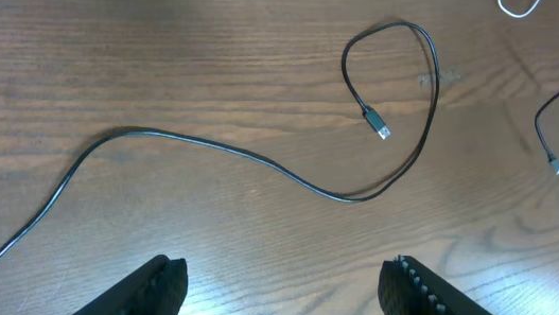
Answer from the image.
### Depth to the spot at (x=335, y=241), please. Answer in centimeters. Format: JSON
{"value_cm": 39.4}

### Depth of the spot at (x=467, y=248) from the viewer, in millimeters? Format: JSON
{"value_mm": 471}

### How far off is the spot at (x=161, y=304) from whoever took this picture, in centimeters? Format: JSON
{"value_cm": 9.0}

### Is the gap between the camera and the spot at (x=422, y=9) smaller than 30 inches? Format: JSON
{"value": true}

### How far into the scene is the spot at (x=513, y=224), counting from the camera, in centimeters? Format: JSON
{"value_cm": 51.1}

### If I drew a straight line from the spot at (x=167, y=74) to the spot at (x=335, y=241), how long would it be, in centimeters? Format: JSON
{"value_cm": 25.5}

